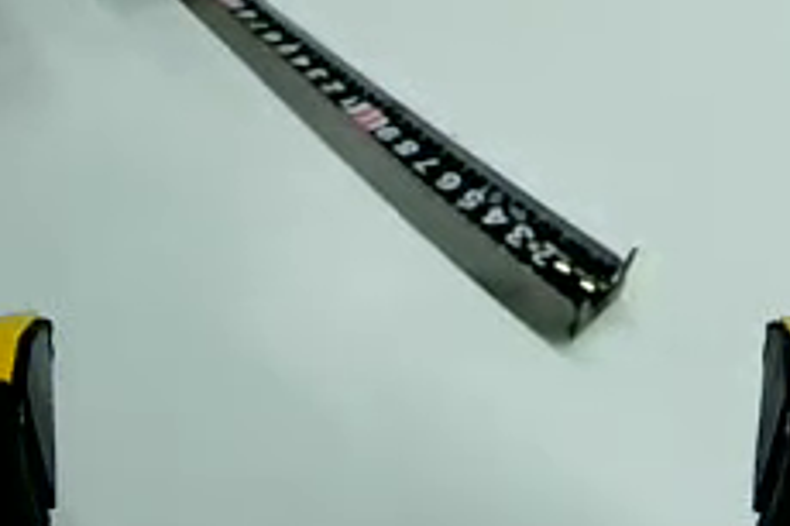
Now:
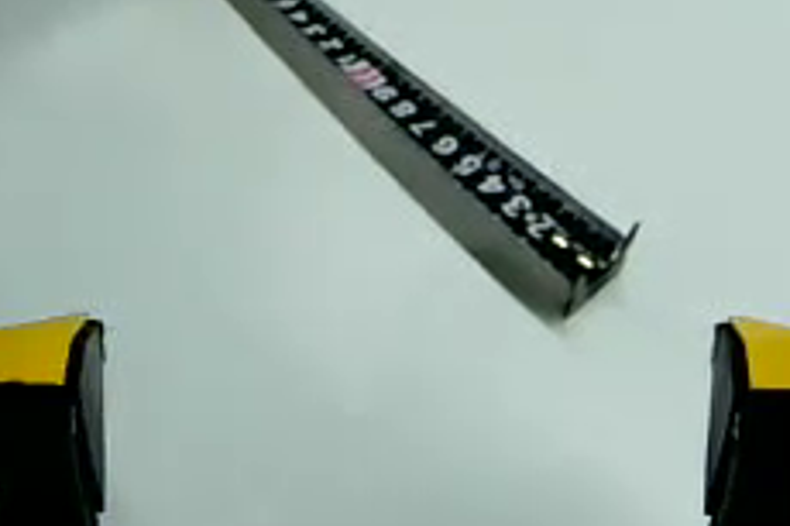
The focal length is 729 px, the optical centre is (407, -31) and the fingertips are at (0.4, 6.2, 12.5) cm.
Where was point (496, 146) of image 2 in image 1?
[497, 180]
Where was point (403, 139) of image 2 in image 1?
[407, 176]
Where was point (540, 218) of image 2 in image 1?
[543, 246]
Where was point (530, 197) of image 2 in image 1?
[532, 227]
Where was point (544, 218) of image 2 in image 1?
[546, 246]
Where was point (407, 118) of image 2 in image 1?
[410, 156]
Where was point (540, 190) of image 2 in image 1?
[542, 220]
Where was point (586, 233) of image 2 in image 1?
[587, 258]
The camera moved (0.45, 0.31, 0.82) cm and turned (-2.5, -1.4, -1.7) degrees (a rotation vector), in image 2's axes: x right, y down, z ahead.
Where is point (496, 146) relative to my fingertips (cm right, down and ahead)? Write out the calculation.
Same point in image 1: (497, 180)
Lens distortion: small
Corrected for the turn = (497, 180) rotated by (2.5, 1.4, 1.7) degrees = (508, 149)
Disparity in x = 508 − 496 = 12 px
Pixels from centre = 508 − 407 = 101 px
Depth = (focal length × move right − pixels from centre × move ahead) / disparity = (729 × 0.45 − 101 × 0.82) / 12 = (328.05 − 82.82) / 12 = 245.23 / 12 = 20.4 cm
Right of the camera ≈ 2.6 cm
Down from the camera ≈ 5.1 cm
Offset = (right, down, depth) − fingertips = (2.6, 5.1, 20.4) − (0.4, 6.2, 12.5) = (2.2, -1.1, 7.9) cm
Between the fingers? no
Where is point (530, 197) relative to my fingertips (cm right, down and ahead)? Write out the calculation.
Same point in image 1: (532, 227)
Lens distortion: too large to triangulate
Depth by eye ≈ 19.4 cm
Right of the camera ≈ 3.4 cm
Down from the camera ≈ 6.4 cm
Offset = (right, down, depth) − fingertips = (3.4, 6.4, 19.4) − (0.4, 6.2, 12.5) = (3.0, 0.2, 6.9) cm
Between the fingers? no
